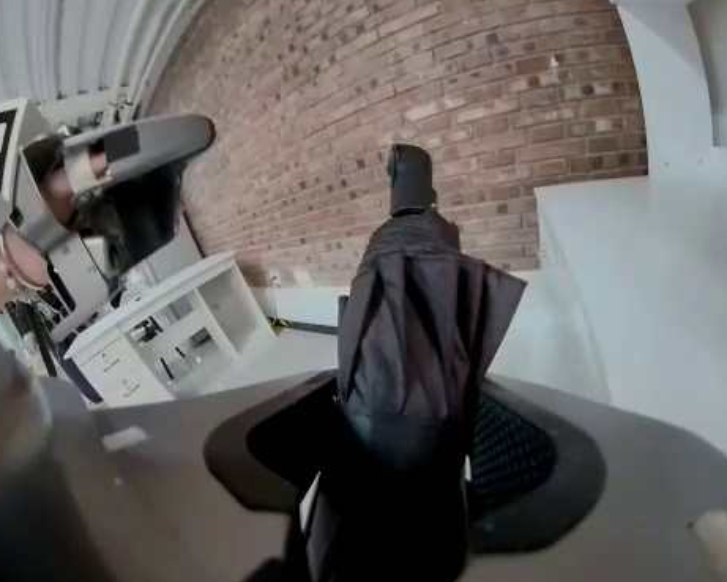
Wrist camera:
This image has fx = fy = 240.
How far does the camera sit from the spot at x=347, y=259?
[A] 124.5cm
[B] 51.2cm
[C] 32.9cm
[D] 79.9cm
A

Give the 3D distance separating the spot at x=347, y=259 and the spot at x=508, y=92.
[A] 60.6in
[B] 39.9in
B

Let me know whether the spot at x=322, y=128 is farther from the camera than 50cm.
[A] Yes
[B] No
A

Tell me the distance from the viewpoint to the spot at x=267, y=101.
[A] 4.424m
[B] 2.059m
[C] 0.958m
C

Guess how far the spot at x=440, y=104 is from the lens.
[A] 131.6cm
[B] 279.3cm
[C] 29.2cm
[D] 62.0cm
D

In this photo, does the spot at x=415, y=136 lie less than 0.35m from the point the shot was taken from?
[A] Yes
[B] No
B

